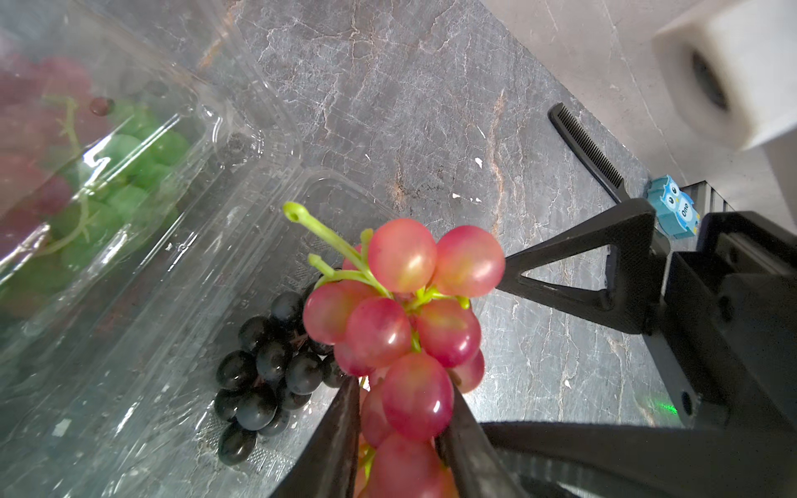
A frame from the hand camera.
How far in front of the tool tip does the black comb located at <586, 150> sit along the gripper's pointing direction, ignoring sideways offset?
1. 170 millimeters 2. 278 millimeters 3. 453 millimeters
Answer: 2
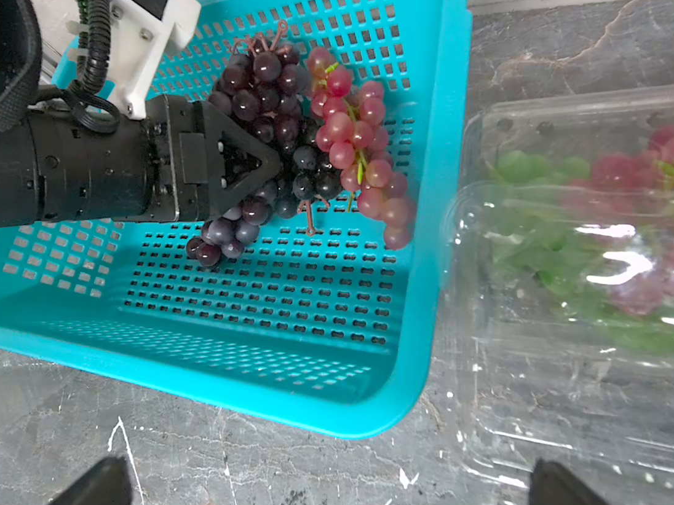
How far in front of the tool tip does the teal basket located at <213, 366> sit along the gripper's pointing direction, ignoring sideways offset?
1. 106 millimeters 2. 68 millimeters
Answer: 1
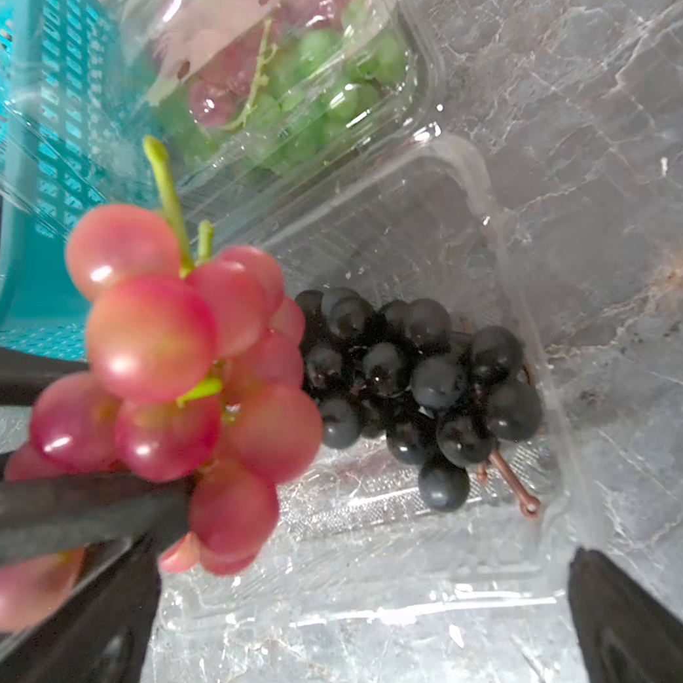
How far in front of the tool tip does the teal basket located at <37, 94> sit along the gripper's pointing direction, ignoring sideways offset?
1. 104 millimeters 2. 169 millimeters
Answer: 2
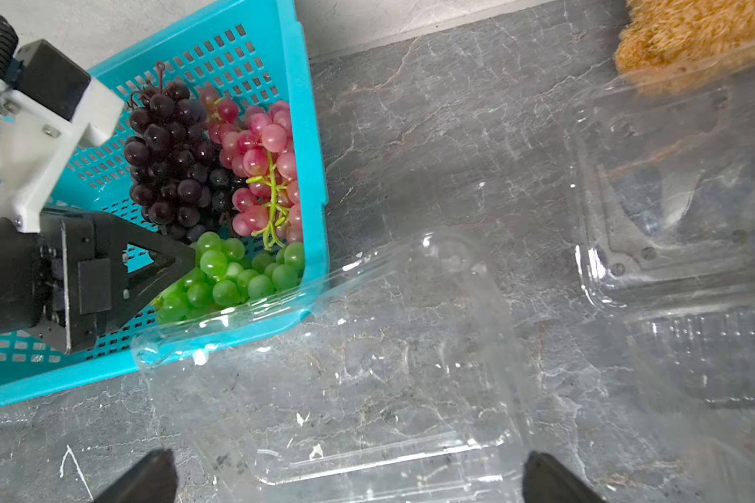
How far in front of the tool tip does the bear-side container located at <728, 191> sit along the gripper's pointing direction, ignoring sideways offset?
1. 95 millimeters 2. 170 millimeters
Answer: 2
